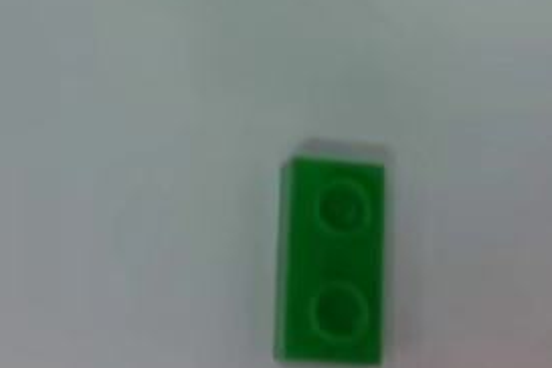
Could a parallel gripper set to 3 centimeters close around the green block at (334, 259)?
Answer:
yes
